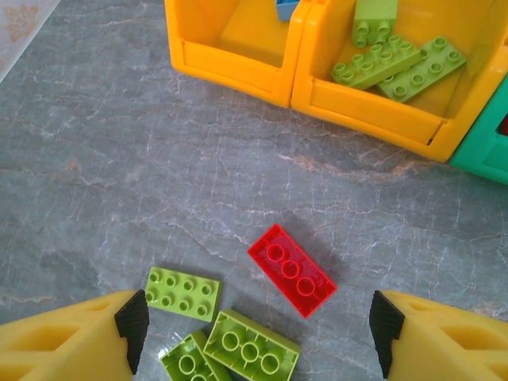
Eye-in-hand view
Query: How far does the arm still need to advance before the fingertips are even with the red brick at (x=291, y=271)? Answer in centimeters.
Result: 11.0 centimeters
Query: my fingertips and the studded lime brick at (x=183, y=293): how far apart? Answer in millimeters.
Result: 178 millimeters
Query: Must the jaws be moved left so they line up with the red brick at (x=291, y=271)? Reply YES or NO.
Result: NO
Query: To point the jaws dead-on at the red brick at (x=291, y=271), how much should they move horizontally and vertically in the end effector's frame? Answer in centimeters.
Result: right: 2.5 centimeters and down: 8.2 centimeters
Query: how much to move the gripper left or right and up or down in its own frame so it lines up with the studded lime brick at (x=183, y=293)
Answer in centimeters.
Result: left: 6.0 centimeters and down: 11.6 centimeters
